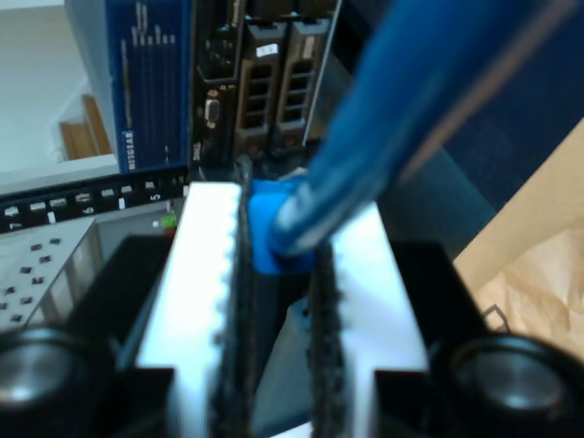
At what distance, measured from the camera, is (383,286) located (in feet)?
0.272

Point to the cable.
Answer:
(411, 119)

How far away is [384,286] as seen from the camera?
0.272 ft
